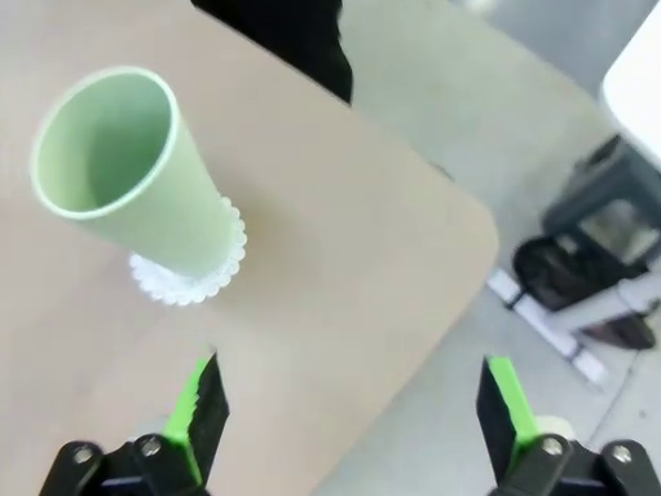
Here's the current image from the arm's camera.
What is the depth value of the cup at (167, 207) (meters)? I'd estimate 0.230 m.
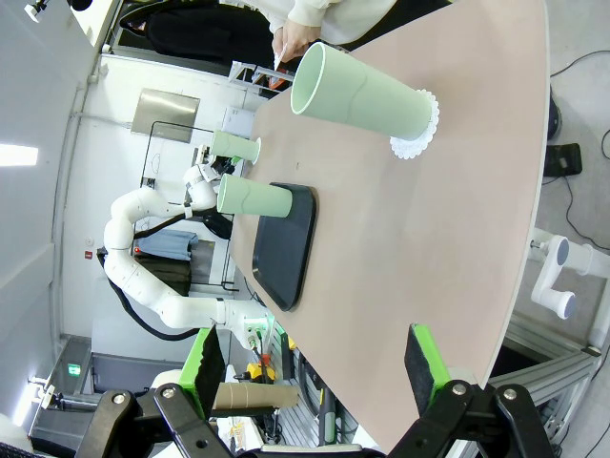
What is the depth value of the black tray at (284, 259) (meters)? I'd estimate 0.766 m.
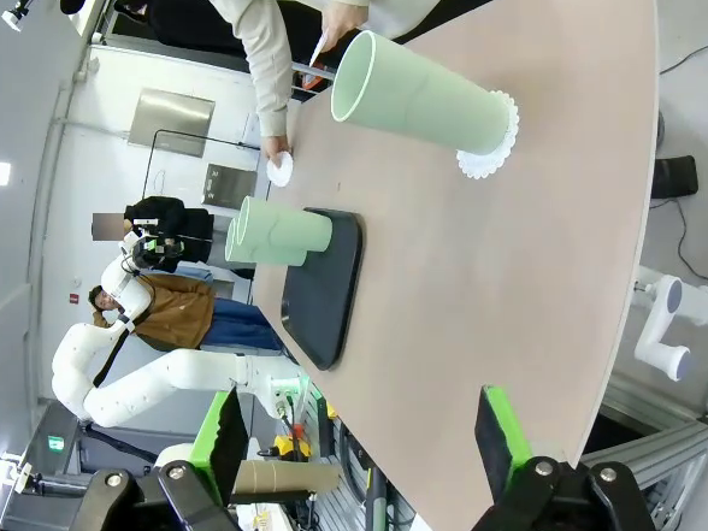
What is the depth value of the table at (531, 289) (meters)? I'd estimate 0.352 m.
